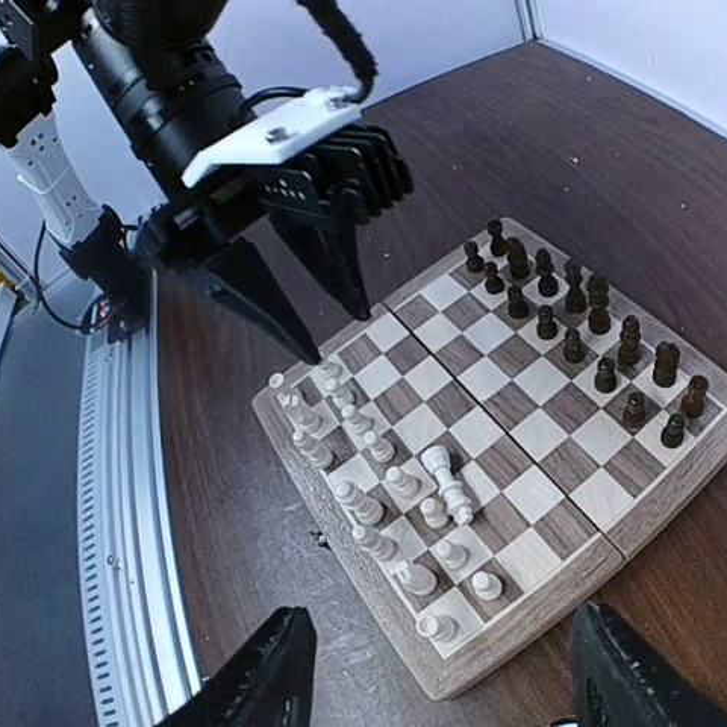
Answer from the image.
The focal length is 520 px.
Q: Question for the scene: gripper goes 10 cm ahead in its facing direction — is the board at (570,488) still beyond it? Write 1 for yes and 0 for no.
A: 1
Q: How far to the left or right of where the gripper is pointing is the board? Give it in cm. Roughly is fine. Answer in a sentence.
A: Seen from the wrist camera, the board is offset from the fingertips by 8 cm to the right.
